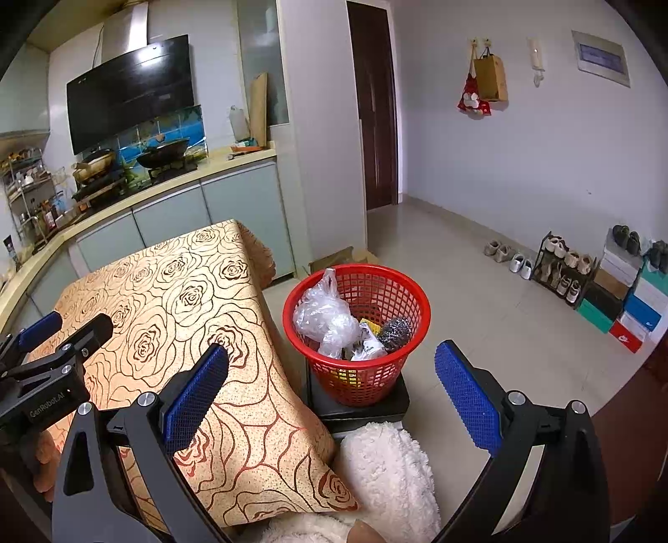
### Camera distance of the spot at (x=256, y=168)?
112.2 cm

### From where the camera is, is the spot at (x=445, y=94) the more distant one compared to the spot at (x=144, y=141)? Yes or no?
Yes

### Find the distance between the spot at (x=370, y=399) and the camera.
38.3 cm

